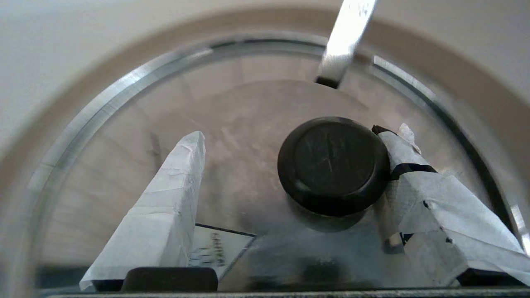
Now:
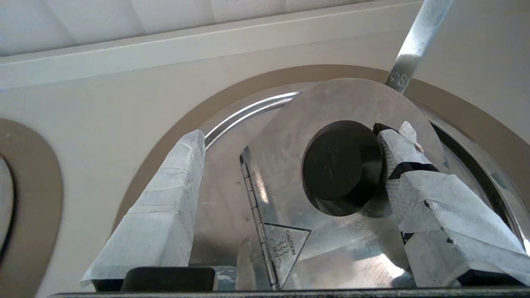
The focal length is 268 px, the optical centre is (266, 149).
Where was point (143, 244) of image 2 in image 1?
on the gripper
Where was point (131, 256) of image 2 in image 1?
on the gripper
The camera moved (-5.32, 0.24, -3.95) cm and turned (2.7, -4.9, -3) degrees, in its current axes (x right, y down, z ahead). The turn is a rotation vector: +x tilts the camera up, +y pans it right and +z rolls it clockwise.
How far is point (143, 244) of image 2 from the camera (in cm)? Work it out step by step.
In image 1: it moves with the camera, so can't triangulate
Estimated depth ≈ 6.6 cm
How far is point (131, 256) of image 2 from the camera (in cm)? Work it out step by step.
In image 1: it moves with the camera, so can't triangulate
Estimated depth ≈ 6.3 cm
